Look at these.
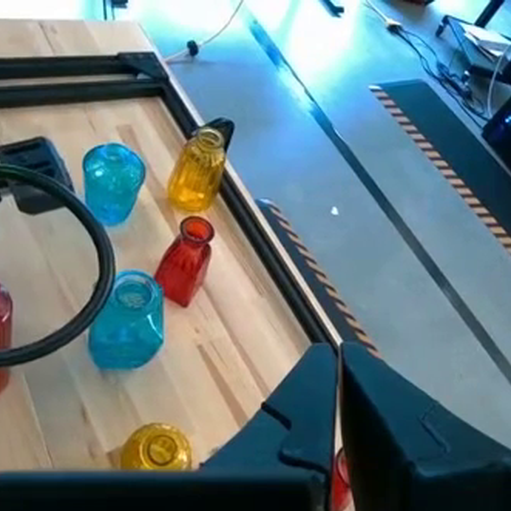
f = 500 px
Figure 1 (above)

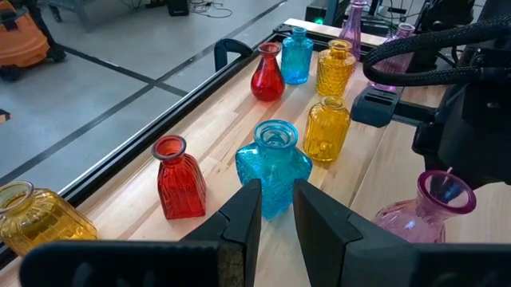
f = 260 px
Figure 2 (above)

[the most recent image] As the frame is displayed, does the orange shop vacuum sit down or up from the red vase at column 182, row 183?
Up.

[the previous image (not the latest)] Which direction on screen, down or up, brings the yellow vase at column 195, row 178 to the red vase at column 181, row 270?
Down.

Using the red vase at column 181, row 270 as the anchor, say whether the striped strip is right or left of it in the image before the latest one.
Right.

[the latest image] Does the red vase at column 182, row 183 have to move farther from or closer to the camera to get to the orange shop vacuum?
Farther.

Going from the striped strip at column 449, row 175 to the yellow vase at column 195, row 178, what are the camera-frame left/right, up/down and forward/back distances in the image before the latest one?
Left by 947 mm, down by 404 mm and back by 1934 mm.

